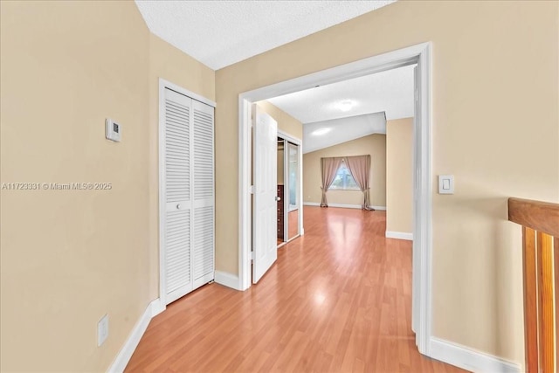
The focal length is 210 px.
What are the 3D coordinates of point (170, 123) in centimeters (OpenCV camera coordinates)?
(-102, -59, 200)

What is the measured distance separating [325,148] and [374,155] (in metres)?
2.13

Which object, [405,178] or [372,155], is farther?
[372,155]

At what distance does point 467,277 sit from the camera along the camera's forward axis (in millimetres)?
1334

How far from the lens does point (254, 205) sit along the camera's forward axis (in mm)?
2404

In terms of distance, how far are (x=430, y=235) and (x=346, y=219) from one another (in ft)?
17.3

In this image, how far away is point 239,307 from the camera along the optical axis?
6.45 ft

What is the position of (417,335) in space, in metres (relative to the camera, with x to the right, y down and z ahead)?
(0.95, 1.03, 1.48)

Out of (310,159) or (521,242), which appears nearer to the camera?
(521,242)

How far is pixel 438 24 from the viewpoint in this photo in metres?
1.39

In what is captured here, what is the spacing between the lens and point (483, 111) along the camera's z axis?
1.29 m

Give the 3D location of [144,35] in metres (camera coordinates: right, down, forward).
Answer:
(-1.08, -1.20, 1.71)

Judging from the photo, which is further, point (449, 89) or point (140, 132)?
point (140, 132)

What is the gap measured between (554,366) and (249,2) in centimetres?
267

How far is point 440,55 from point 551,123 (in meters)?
0.70

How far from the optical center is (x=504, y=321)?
1.25 metres

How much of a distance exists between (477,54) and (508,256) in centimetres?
121

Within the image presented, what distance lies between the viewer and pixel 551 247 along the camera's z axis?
102 cm

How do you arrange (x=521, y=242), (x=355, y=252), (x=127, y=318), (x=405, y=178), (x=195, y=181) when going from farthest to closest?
(x=405, y=178) > (x=355, y=252) > (x=195, y=181) > (x=127, y=318) > (x=521, y=242)

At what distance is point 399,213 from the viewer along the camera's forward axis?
171 inches

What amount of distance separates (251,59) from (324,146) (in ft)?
23.6

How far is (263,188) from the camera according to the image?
102 inches

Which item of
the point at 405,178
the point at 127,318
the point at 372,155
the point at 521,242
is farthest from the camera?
the point at 372,155
